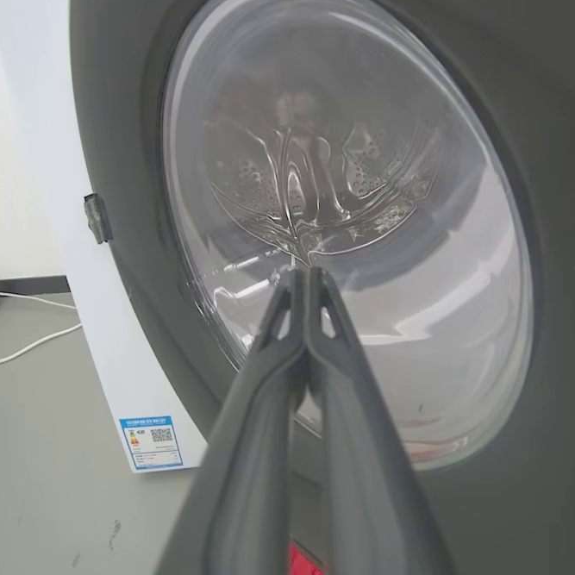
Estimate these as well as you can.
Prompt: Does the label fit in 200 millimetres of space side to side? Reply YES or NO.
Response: YES

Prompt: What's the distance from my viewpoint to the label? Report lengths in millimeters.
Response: about 584 millimetres

